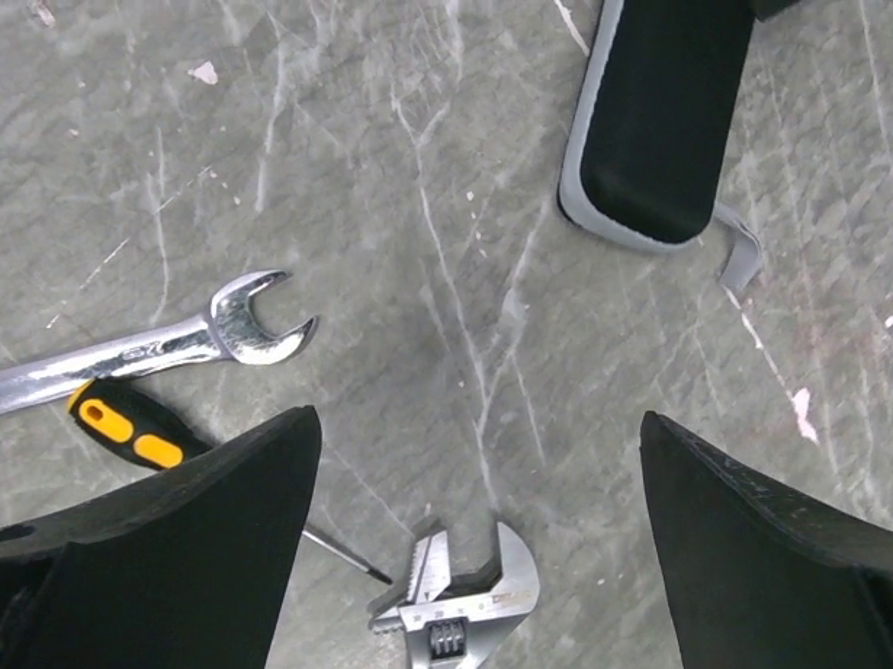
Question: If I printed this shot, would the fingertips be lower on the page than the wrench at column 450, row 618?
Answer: no

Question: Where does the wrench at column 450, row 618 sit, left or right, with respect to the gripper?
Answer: left

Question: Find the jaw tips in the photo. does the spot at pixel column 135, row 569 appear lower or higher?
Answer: lower

